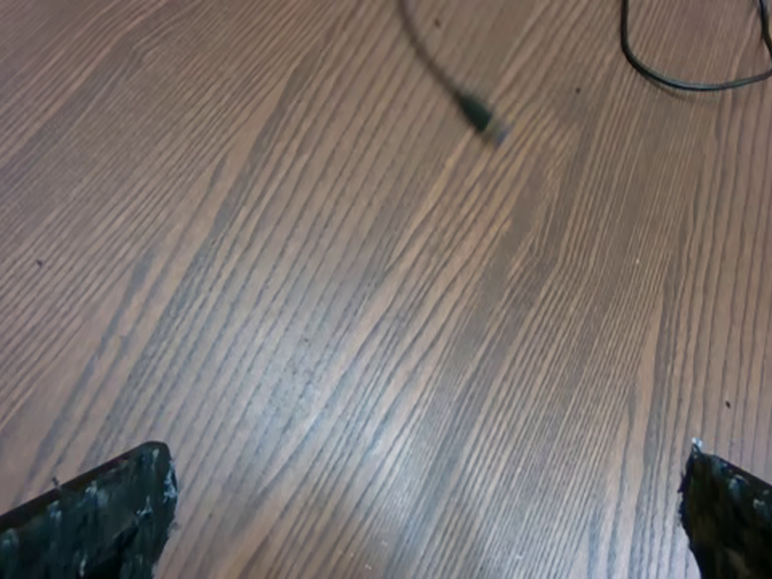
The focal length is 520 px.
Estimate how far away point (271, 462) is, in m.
0.262
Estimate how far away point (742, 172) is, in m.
0.390
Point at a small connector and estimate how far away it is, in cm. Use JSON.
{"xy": [480, 118], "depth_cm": 36.2}
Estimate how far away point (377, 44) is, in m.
0.369
